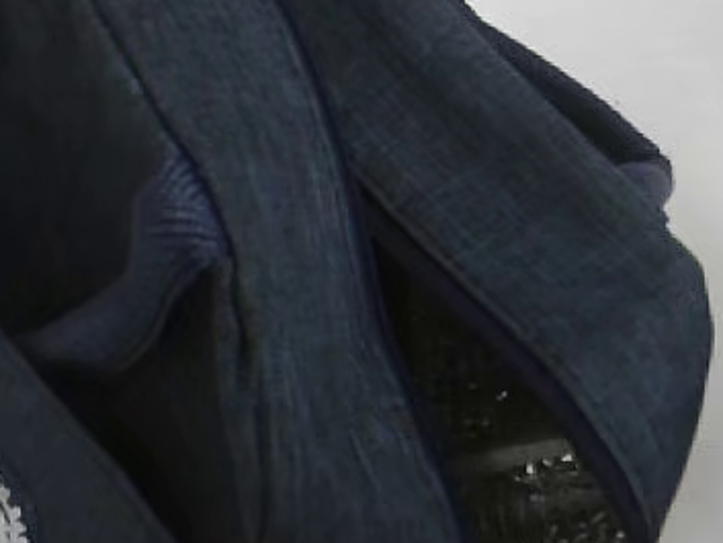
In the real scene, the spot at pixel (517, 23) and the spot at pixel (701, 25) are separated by 10 centimetres, point to point.
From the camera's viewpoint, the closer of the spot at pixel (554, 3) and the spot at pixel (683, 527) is the spot at pixel (683, 527).
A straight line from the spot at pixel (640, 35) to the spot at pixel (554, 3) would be 4 centimetres long.
